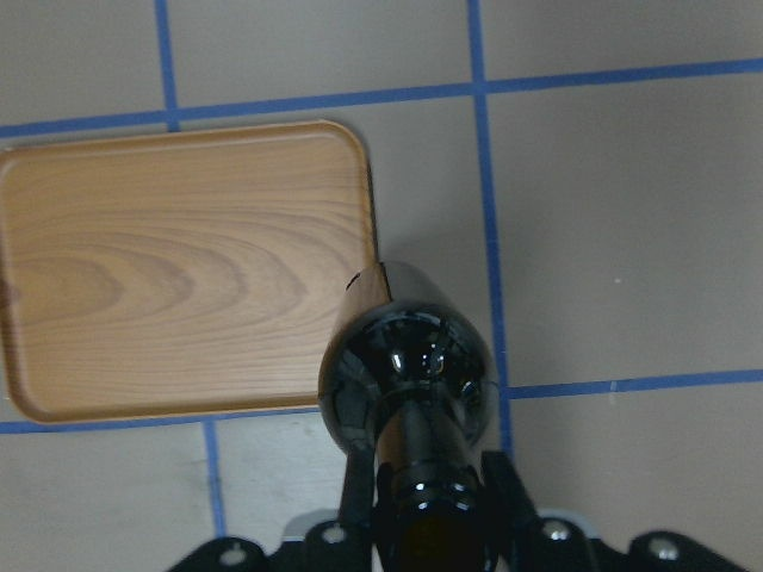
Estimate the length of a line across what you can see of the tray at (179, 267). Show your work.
True size ≈ 21.7 cm
Edges: (176, 133), (197, 413)
Apparent size = √((197 - 176)² + (413 - 133)²) = 281 px
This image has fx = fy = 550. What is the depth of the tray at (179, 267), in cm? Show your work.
Distance = focal length · true size / apparent size = 550 · 21.7 / 281 = 42.5 cm
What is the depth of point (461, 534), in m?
0.125
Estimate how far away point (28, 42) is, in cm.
41.7
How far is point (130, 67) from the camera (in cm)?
41.8
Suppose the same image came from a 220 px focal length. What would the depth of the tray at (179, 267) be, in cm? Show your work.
Distance = focal length · true size / apparent size = 220 · 21.7 / 281 = 17.0 cm
